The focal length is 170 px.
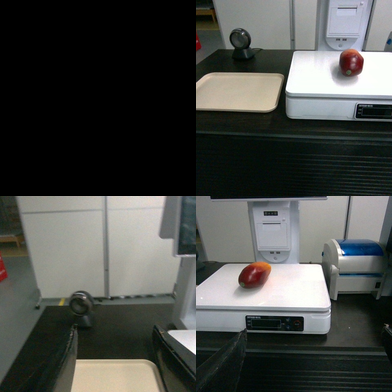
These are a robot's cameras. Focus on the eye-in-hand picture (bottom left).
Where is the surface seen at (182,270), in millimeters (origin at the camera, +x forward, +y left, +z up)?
(507, -261, 72)

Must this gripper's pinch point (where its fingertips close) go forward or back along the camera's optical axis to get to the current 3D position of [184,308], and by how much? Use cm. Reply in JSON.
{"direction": "forward", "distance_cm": 41.5}

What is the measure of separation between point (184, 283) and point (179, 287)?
1.24 inches

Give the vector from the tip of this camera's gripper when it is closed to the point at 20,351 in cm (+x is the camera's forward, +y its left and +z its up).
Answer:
(42.0, 25.8, -15.9)

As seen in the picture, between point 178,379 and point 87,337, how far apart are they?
0.516 metres

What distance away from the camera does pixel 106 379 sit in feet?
1.389

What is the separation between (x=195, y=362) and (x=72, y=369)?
0.060 metres

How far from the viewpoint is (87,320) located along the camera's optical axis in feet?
2.009

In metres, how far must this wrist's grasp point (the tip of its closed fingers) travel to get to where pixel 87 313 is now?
0.505

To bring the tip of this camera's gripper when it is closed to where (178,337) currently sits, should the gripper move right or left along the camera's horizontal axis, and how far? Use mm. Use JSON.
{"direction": "right", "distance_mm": 202}

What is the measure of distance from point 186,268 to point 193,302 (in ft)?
0.343

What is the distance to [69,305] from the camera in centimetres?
59.6

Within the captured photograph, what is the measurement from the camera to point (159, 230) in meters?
0.508

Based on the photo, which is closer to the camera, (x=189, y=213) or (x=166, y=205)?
(x=189, y=213)

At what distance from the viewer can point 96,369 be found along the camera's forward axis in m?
0.453

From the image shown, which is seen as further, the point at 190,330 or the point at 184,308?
the point at 184,308

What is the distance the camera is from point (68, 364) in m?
0.083

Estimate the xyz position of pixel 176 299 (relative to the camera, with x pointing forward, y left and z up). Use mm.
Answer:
(559, -269, -20)

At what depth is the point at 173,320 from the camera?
597 millimetres

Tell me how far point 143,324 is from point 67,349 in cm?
57.1

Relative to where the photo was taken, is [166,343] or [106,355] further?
[106,355]

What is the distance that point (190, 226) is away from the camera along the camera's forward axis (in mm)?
364

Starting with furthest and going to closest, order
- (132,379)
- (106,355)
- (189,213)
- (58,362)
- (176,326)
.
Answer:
1. (176,326)
2. (106,355)
3. (132,379)
4. (189,213)
5. (58,362)

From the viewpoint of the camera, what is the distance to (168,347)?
0.253 ft

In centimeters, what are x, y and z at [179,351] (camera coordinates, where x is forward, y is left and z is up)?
(7.3, -3.7, -2.6)

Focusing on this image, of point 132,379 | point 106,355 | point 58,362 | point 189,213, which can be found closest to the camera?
point 58,362
